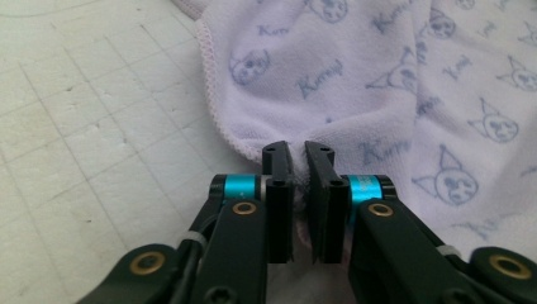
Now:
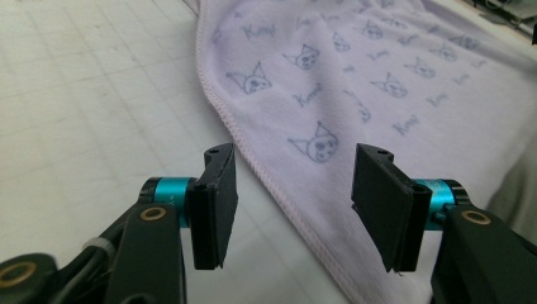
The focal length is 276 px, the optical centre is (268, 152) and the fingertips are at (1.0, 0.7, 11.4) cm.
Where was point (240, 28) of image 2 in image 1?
[269, 53]
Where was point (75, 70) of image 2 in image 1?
[42, 180]
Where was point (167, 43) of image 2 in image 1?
[170, 100]
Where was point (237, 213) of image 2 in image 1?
out of view
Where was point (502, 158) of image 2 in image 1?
out of view
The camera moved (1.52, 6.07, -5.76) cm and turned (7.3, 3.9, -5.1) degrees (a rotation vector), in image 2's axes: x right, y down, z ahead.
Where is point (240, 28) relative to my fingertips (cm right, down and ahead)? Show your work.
Match in image 1: (269, 53)
Lens distortion: small
Corrected for the turn = (269, 53) rotated by (-7.3, -3.9, 5.1) degrees = (257, 91)
Parallax in y = 91 − 28 = 63 px
Pixels from centre = 91 − 152 = -61 px
Depth = (focal length × move down − pixels from centre × move ahead) ÷ parallax = (276 × 6.07 − (-61) × (-5.76)) ÷ 63 = (1675.32 − 351.36) ÷ 63 = 1323.96 ÷ 63 = 21.0 cm
Right of the camera = (x − centre x) × depth ÷ focal length = (240 − 268) × 21.0 ÷ 276 = -2.1 cm
Down from the camera = (y − centre y) × depth ÷ focal length = (28 − 152) × 21.0 ÷ 276 = -9.4 cm
Offset = (right, down, depth) − fingertips = (-2.1, -9.4, 21.0) − (1.0, 0.7, 11.4) = (-3.1, -10.1, 9.6) cm
Between the fingers? no
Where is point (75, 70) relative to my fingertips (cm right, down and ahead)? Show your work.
Match in image 1: (42, 180)
Lens distortion: small
Corrected for the turn = (42, 180) rotated by (-7.3, -3.9, 5.1) degrees = (1, 196)
Parallax in y = 196 − 70 = 126 px
Pixels from centre = 196 − 152 = 44 px
Depth = (focal length × move down − pixels from centre × move ahead) ÷ parallax = (276 × 6.07 − 44 × (-5.76)) ÷ 126 = (1675.32 − (-253.44)) ÷ 126 = 1928.76 ÷ 126 = 15.3 cm
Right of the camera ≈ -10.9 cm
Down from the camera ≈ -4.6 cm
Offset = (right, down, depth) − fingertips = (-10.9, -4.6, 15.3) − (1.0, 0.7, 11.4) = (-11.9, -5.3, 3.9) cm
Between the fingers? no
